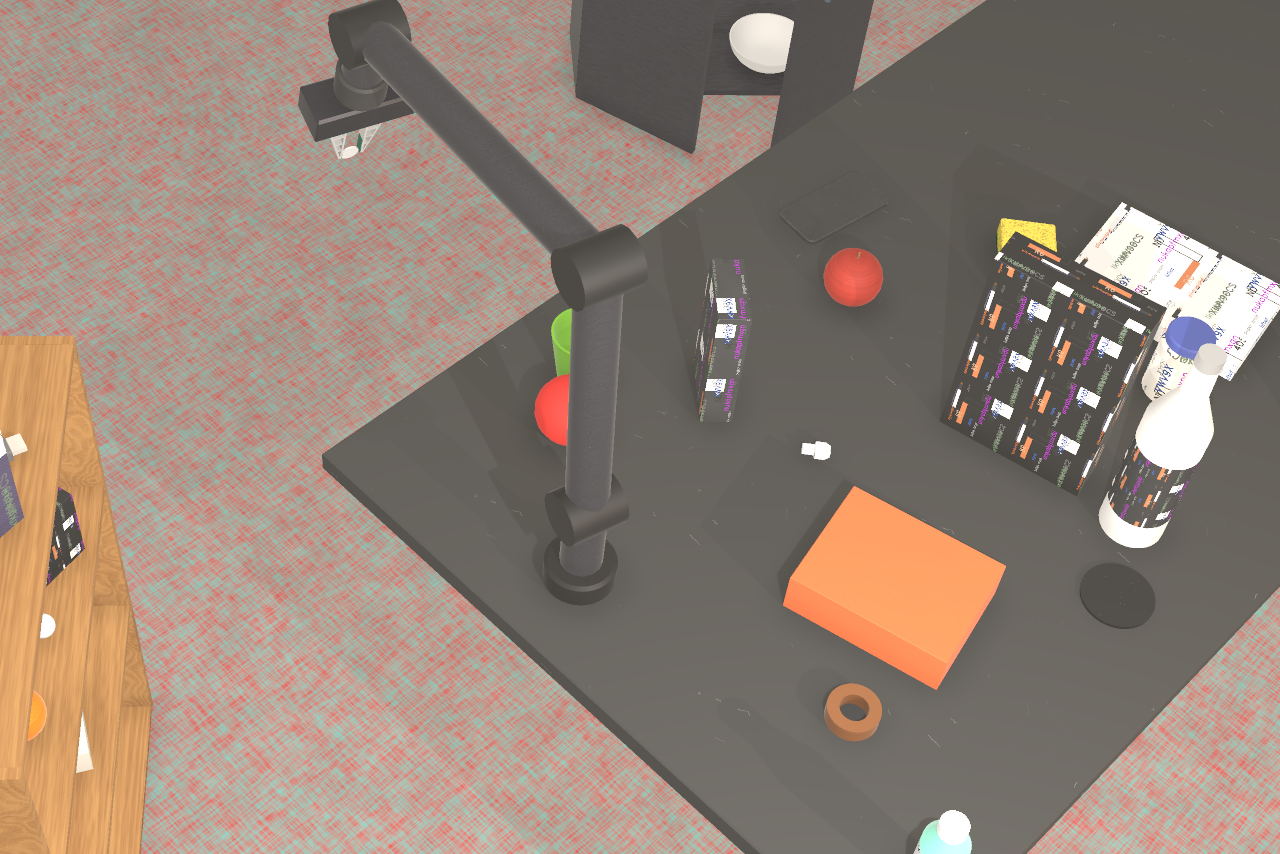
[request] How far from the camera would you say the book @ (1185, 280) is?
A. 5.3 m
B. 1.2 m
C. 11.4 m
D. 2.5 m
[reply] D
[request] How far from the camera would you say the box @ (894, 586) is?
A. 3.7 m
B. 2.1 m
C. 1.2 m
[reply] B
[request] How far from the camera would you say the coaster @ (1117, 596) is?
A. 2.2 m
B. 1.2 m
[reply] A
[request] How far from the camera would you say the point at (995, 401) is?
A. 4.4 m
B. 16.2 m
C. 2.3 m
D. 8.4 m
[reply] C
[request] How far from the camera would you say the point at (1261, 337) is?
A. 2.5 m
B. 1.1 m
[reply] A
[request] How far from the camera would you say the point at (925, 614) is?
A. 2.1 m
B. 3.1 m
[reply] A
